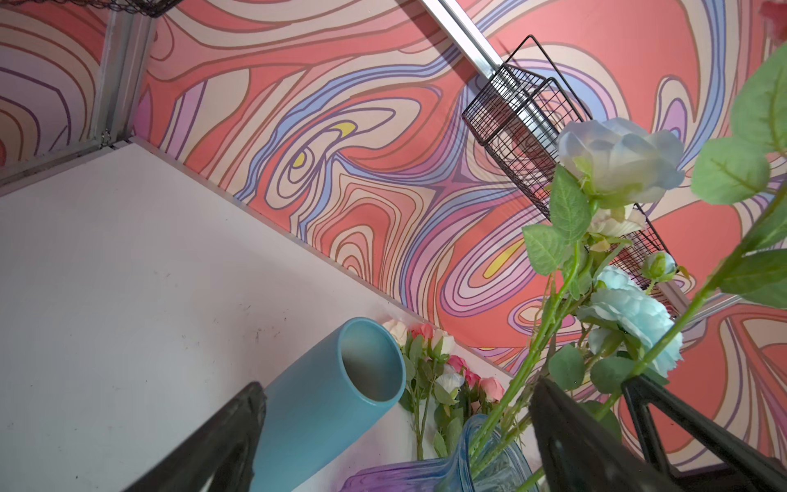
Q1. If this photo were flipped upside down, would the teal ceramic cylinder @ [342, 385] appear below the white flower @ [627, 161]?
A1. no

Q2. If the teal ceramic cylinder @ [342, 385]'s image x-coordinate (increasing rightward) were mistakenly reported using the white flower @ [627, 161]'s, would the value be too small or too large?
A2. too large

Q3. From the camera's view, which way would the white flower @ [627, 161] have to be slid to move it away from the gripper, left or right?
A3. right

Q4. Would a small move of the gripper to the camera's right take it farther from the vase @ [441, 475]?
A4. no

